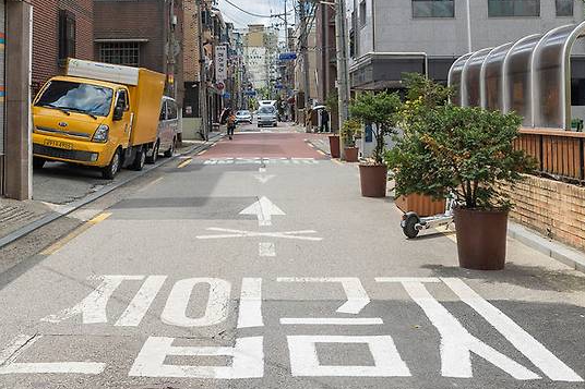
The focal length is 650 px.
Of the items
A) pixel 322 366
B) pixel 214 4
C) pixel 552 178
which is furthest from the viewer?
pixel 214 4

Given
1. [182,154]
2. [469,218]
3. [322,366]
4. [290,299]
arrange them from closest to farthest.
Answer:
[322,366]
[290,299]
[469,218]
[182,154]

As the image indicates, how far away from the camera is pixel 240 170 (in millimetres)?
20351

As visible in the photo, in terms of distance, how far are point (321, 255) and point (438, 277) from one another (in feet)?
5.41

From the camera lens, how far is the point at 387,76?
2801cm

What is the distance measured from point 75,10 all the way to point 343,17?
9.41m

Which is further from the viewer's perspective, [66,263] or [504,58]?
[504,58]

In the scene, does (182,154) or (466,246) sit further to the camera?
(182,154)

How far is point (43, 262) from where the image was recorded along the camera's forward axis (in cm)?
781

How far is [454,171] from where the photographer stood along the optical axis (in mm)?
7445

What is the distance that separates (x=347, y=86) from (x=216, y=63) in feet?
146

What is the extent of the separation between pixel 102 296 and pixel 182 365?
2.06 metres

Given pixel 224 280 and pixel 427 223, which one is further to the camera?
pixel 427 223

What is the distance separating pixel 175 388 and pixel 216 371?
0.37m

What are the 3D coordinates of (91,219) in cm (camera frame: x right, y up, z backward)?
(-345, -43, -1104)

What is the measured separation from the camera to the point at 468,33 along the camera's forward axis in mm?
28309

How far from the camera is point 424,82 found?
52.3ft

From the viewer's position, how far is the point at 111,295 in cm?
630

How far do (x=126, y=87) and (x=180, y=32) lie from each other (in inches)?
1154

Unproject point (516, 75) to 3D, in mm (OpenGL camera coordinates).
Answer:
(4898, 2602, -14336)

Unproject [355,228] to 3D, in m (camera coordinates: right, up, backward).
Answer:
(0.99, -0.54, -10.39)

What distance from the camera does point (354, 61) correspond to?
33073 mm

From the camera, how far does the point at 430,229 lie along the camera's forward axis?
1035 cm
